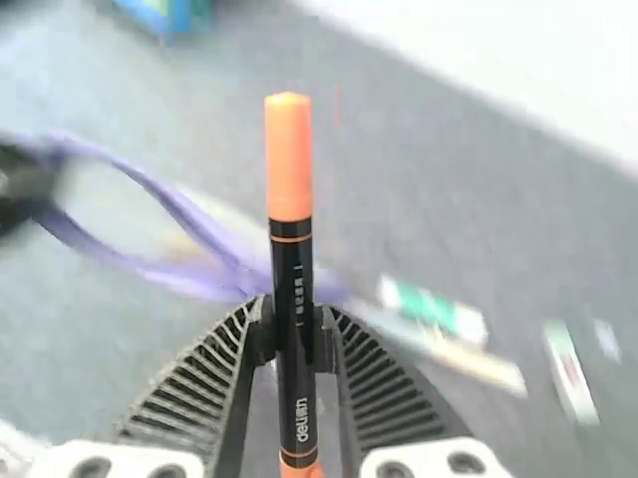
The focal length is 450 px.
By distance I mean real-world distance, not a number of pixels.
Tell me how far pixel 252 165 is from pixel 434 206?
0.619 ft

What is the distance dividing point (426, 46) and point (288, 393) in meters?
0.505

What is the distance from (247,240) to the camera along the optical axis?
42.2cm

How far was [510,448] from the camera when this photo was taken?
12.18 inches

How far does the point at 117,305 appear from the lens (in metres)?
0.392

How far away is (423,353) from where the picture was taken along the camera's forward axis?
0.351 meters

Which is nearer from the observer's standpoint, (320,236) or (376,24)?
(320,236)

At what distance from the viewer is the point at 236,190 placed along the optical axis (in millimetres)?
454

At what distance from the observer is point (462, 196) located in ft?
1.417

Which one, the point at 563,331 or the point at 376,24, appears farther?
the point at 376,24

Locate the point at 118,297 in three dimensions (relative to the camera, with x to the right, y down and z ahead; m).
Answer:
(-0.171, 0.054, 0.397)

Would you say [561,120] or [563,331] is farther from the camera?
[561,120]

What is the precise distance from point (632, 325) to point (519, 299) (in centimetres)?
8.4

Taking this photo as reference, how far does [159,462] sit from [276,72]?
53.7cm

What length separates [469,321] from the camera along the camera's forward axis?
0.362m

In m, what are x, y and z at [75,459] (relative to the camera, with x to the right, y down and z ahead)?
(-0.038, 0.036, 0.072)

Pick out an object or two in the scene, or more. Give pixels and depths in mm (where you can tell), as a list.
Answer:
- pouch (170, 228)
- marker (289, 199): 109 mm

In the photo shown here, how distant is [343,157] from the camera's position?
470mm
